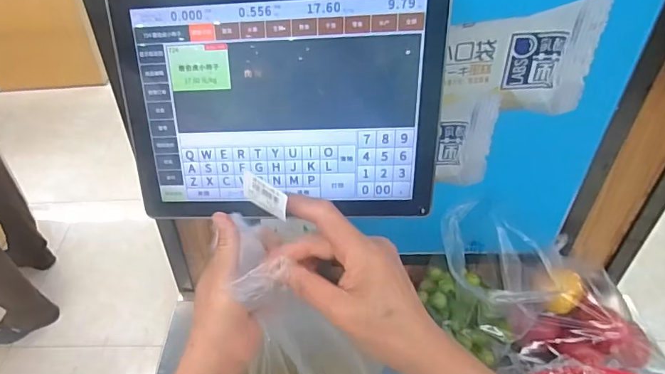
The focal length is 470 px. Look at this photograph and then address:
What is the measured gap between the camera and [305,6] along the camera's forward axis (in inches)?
18.68

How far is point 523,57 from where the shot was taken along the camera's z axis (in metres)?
0.603

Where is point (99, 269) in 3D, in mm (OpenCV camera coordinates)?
(-997, 352, 1896)

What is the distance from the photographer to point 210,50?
488 mm

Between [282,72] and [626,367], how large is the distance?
65.5 centimetres

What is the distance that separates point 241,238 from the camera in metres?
0.382

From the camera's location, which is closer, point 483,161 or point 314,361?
point 314,361

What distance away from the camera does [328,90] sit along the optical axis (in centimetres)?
52.0

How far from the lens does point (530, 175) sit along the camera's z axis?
72.8 cm

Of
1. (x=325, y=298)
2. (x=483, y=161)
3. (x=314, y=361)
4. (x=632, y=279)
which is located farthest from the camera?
(x=632, y=279)

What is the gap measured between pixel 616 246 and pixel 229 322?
70.9 centimetres

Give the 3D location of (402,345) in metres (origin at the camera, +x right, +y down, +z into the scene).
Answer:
(0.043, 0.104, 0.322)

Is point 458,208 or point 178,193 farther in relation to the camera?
point 458,208

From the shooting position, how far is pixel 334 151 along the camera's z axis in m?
0.546

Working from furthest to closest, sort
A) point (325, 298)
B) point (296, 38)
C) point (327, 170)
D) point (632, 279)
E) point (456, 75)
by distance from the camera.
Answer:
point (632, 279) > point (456, 75) > point (327, 170) > point (296, 38) > point (325, 298)

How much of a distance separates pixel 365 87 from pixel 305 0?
0.113 m

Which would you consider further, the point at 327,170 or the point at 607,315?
the point at 607,315

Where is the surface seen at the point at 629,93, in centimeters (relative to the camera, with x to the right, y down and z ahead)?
(36.5, -11.8, 64.9)

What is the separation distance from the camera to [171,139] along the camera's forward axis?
53.1 cm

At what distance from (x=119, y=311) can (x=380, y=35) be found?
163.6 centimetres

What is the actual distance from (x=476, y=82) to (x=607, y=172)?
0.875ft

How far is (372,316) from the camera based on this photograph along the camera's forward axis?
0.320m
